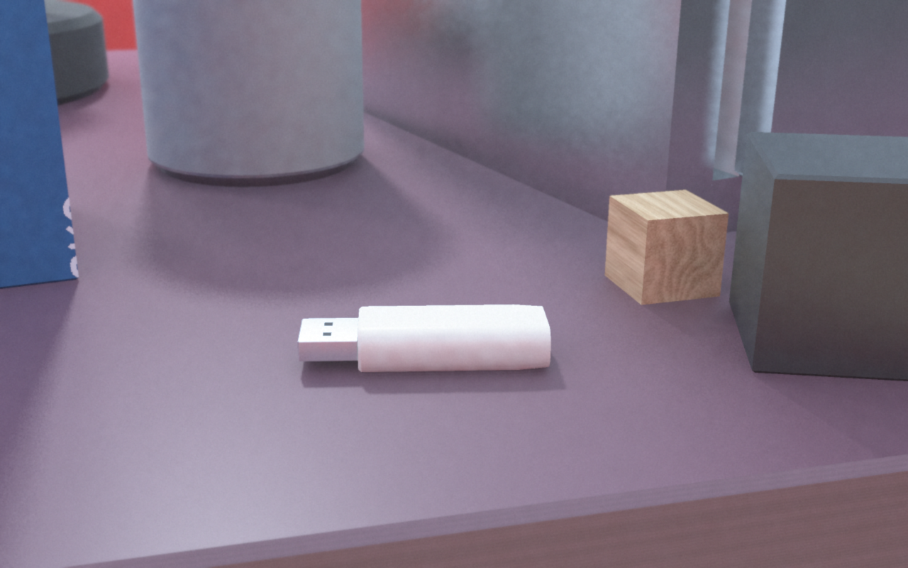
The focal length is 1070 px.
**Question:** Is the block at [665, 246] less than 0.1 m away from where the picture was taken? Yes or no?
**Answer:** No

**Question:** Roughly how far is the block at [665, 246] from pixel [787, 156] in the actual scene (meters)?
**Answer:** 0.041

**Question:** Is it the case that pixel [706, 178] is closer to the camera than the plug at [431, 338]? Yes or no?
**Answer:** No

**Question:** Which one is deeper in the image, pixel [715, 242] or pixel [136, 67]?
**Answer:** pixel [136, 67]

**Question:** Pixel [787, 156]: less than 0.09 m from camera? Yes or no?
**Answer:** No

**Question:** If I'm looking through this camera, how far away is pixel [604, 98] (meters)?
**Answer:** 0.303

